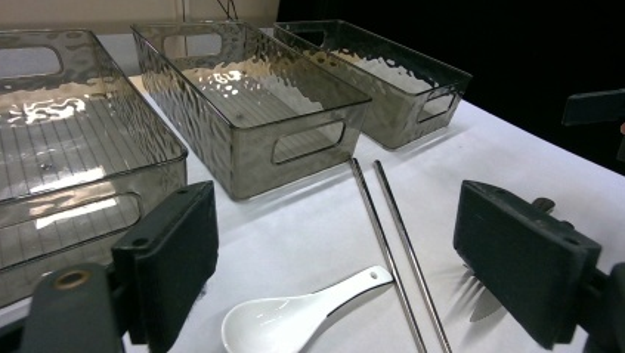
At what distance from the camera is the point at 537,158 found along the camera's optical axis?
443 mm

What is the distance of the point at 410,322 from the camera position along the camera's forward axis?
8.83 inches

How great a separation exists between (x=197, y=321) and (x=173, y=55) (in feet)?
1.177

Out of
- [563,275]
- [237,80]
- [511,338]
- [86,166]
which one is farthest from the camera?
[237,80]

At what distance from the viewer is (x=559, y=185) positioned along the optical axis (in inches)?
15.76

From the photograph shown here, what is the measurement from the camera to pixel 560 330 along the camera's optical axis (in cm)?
6.5

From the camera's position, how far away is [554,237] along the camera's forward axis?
0.065 m

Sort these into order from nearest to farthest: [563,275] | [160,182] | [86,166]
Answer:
1. [563,275]
2. [160,182]
3. [86,166]

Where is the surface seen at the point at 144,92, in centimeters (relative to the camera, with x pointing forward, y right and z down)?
(40.8, -21.6, -10.8)

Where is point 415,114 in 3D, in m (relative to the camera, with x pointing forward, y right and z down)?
(0.376, 0.121, -0.073)

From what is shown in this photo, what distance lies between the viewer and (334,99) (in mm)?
362

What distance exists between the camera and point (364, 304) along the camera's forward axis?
23.0 centimetres

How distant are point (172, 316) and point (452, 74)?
0.479 m

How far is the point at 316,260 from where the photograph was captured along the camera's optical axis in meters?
0.252

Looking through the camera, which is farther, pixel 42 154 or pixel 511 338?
pixel 42 154

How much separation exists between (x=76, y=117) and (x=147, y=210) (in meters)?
0.213

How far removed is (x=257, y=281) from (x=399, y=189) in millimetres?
182

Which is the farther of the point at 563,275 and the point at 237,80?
the point at 237,80

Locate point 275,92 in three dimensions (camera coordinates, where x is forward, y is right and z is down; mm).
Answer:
(453, -52, -119)

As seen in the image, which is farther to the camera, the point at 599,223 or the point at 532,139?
the point at 532,139

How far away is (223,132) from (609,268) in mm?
374

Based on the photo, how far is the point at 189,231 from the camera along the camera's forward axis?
0.077 metres

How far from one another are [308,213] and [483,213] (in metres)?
0.214
